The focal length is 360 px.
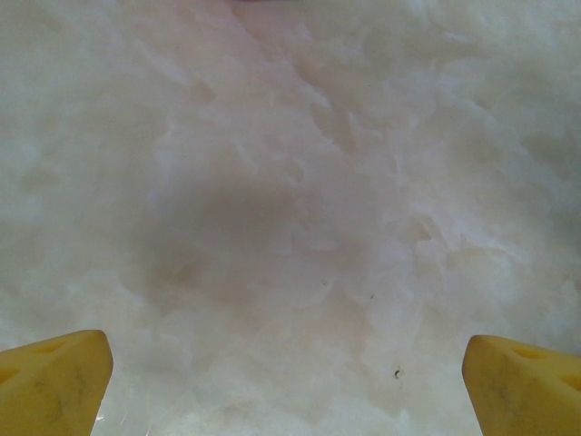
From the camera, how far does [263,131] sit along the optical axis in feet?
0.542

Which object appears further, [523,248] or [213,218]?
[523,248]

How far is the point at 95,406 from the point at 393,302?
12.6 centimetres

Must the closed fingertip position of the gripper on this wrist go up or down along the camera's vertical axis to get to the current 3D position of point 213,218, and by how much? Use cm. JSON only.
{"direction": "up", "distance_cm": 3.5}

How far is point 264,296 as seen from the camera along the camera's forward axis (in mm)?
157

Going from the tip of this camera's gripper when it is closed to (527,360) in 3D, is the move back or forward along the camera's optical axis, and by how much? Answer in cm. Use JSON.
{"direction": "back", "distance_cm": 1.9}

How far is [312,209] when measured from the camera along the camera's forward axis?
0.541 ft

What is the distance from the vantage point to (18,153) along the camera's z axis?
0.146 meters

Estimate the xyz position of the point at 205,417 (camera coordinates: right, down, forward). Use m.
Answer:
(-0.033, 0.081, 0.147)

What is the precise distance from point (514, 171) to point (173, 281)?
0.179 metres

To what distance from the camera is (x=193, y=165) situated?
0.518 feet

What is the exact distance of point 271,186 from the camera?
0.163 meters

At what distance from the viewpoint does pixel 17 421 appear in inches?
2.51

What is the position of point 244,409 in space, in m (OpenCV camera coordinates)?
(-0.017, 0.079, 0.150)

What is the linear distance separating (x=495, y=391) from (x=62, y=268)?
0.154 metres

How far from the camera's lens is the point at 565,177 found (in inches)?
7.54

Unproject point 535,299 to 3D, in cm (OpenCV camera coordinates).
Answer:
(12.8, 4.0, 18.0)

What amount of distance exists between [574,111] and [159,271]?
0.770 feet

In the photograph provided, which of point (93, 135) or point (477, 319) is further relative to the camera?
point (477, 319)

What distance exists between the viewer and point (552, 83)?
19.7 centimetres

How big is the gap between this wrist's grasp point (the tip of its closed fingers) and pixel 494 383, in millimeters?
49

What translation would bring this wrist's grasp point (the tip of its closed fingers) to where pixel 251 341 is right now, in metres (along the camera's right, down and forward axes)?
(-0.015, 0.017, 0.060)

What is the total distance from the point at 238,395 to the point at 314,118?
0.422ft

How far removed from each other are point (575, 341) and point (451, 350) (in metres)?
0.070
